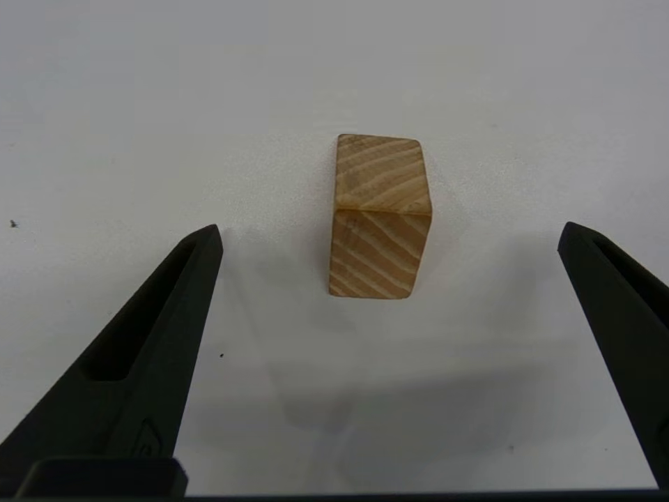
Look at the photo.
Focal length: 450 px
Q: Check: the triangular block at (379, 216) nearer than 7 cm to camera?
A: nope
Q: Estimate the distance from the camera to the spot at pixel (122, 409). (in cm) A rough figure will do. Number only.
A: 7
Q: Report the depth value at the spot at pixel (290, 22). (in cm) A rough figure will do. Number only.
A: 13
Q: What is the distance between the camera and the spot at pixel (102, 98)? (in cm) A rough figure will do. Number only.
A: 13
Q: Tell me the distance from the viewpoint to the spot at pixel (352, 296). (in cm) A rough figure will do. Number only.
A: 13
Q: How far is the spot at pixel (246, 469) from me, looking through this camera? (in cm) A rough figure will do. Number only.
A: 14
